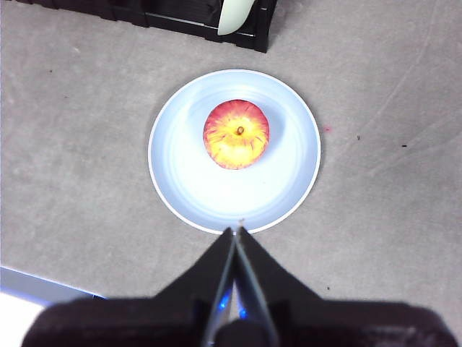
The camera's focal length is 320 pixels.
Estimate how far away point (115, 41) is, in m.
0.446
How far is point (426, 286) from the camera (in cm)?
34.9
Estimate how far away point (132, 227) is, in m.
0.387
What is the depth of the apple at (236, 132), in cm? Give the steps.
True size ≈ 7.2 cm
Opposite edges: (211, 157), (260, 109)
Size in pixels = √((260 − 211)² + (157 − 109)²) = 69 px
Depth = focal length × true size ÷ size in pixels = 320 × 7.2 ÷ 69 = 33.4 cm
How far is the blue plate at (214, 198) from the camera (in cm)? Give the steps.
True size ≈ 19.9 cm
Opposite edges: (148, 154), (320, 147)
Size in pixels = √((320 − 148)² + (154 − 147)²) = 172 px
Depth = focal length × true size ÷ size in pixels = 320 × 19.9 ÷ 172 = 37.0 cm
